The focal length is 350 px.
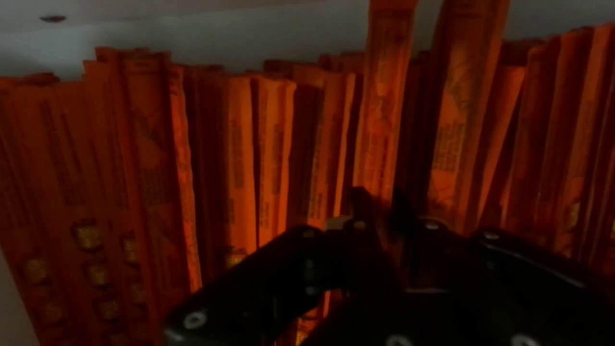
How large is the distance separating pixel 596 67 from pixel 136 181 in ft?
0.66

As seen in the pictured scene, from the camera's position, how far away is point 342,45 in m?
0.16

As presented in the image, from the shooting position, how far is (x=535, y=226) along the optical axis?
163 millimetres

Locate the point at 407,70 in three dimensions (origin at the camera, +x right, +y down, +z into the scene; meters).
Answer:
(0.042, -0.045, 0.151)

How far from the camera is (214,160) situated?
165mm

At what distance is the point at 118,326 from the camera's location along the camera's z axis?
210mm

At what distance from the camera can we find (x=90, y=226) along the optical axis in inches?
7.40

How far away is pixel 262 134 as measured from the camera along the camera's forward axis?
0.513 ft

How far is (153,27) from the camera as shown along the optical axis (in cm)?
16.1

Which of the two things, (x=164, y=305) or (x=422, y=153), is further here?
(x=164, y=305)

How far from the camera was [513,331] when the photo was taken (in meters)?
0.07

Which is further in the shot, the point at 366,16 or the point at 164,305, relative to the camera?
the point at 164,305

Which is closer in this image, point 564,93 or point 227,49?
point 564,93

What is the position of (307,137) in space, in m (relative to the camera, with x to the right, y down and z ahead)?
(-0.001, -0.017, 0.160)

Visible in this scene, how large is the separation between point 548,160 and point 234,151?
135 millimetres

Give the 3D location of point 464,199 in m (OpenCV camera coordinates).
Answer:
(0.071, 0.011, 0.160)

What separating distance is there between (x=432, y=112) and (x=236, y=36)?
0.314 feet

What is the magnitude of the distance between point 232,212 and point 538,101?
140 mm

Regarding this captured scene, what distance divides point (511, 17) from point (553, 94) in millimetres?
44

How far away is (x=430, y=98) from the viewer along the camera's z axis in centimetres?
15.4

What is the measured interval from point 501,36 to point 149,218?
176 millimetres
